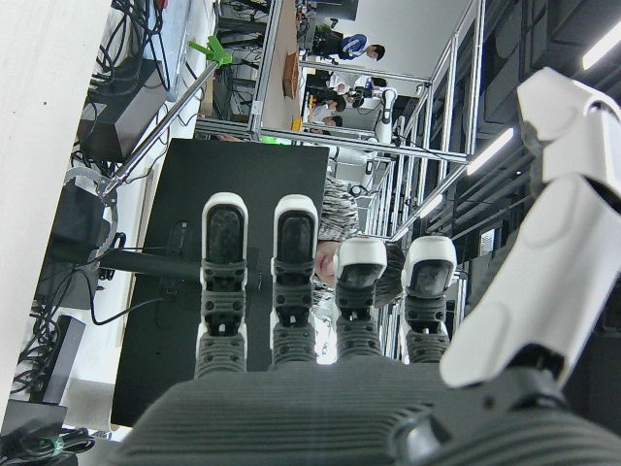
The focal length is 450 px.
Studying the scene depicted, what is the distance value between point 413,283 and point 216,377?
10.0cm

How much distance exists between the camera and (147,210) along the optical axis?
3.460 ft

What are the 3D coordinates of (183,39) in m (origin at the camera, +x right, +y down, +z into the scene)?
(-0.294, -0.453, 1.034)

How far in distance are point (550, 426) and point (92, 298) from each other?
843 mm

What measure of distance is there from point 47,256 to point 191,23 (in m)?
0.706

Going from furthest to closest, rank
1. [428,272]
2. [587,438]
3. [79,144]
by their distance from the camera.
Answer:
[79,144] → [428,272] → [587,438]

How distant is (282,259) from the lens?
19.6 cm

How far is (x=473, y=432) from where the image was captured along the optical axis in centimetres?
8.1

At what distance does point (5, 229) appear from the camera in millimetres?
496

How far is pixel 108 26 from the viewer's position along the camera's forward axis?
2.522ft

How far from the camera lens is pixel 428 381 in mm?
99

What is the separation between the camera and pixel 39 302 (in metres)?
0.687

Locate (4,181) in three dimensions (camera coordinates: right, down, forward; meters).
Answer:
(-0.333, -0.060, 0.485)

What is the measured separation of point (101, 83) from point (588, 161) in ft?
2.529

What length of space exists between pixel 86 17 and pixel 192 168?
1.023 feet

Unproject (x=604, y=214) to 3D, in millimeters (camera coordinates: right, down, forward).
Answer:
(58, -4, 88)

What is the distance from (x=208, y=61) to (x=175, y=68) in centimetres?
27.2

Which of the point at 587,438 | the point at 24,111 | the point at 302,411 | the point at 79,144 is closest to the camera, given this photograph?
the point at 587,438

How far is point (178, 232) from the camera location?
0.811 m

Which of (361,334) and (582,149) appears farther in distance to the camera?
(361,334)

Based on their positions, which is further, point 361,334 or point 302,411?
point 361,334

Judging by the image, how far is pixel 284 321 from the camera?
19.7 cm

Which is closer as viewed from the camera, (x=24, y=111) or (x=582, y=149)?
(x=582, y=149)
